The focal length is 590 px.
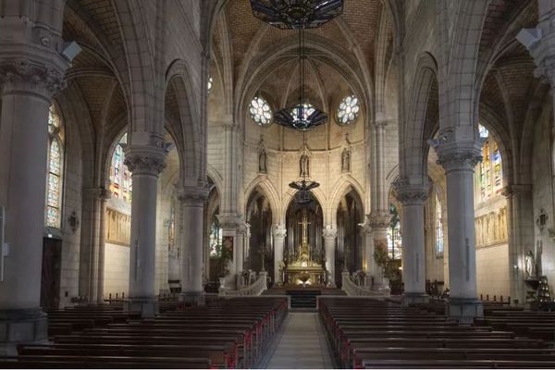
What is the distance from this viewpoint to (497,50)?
19.1m

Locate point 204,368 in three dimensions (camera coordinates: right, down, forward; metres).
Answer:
(-0.83, 2.09, 6.67)

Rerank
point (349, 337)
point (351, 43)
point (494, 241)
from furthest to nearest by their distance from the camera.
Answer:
point (351, 43), point (494, 241), point (349, 337)

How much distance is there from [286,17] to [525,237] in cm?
1557

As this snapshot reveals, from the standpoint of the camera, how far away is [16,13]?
10344 millimetres

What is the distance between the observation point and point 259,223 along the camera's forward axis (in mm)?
54250

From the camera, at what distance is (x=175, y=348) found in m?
7.86

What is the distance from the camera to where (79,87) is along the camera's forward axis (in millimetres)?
26375

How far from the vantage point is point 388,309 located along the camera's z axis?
1883 centimetres

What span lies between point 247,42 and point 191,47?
1567 cm

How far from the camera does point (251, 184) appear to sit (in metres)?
45.0

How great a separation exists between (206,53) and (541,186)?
16.4 metres

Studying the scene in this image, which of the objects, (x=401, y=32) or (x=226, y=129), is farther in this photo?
(x=226, y=129)

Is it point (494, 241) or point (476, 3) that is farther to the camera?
point (494, 241)

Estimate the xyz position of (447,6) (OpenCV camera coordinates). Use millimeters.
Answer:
(5250, -5537, 18125)

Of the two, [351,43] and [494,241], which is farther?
[351,43]

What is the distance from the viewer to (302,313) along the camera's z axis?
3183 centimetres

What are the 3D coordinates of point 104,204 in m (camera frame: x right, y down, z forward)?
(-8.26, 0.95, 27.89)

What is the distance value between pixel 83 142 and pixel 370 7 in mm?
19806

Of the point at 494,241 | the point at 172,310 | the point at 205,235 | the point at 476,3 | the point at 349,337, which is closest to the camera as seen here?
the point at 349,337

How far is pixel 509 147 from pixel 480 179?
5.90 meters

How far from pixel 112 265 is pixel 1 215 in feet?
82.0

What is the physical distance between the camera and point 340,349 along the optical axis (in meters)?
11.7
